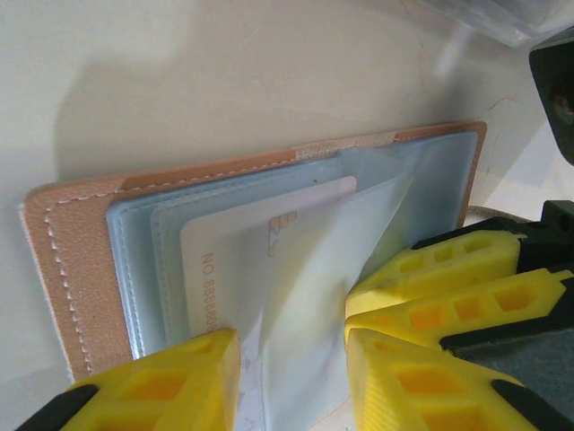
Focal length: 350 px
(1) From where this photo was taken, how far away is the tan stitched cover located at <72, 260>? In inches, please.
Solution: 2.8
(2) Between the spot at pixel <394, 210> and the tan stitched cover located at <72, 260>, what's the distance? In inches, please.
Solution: 4.0
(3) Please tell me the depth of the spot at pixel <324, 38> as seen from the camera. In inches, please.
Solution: 3.5
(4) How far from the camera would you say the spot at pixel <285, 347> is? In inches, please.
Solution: 4.6
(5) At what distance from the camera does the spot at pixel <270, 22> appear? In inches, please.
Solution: 3.1
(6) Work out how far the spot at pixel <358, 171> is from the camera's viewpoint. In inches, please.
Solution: 4.3
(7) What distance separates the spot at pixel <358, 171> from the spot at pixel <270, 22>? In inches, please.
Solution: 1.9
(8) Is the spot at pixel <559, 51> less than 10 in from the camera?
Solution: yes
